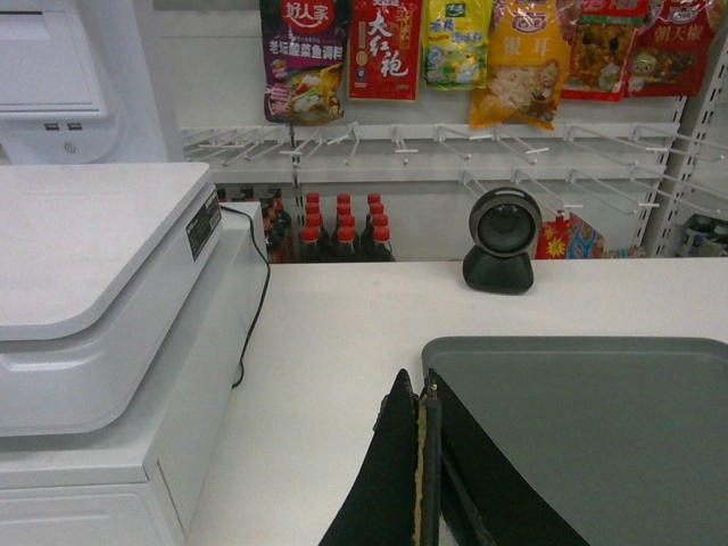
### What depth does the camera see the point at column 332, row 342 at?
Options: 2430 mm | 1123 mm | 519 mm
519 mm

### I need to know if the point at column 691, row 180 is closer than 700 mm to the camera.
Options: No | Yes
No

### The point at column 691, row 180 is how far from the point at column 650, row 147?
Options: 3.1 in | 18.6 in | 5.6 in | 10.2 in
5.6 in

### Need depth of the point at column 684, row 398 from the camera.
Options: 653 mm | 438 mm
438 mm

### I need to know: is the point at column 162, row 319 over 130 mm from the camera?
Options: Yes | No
Yes

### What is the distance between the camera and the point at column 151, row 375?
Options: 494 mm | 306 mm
306 mm

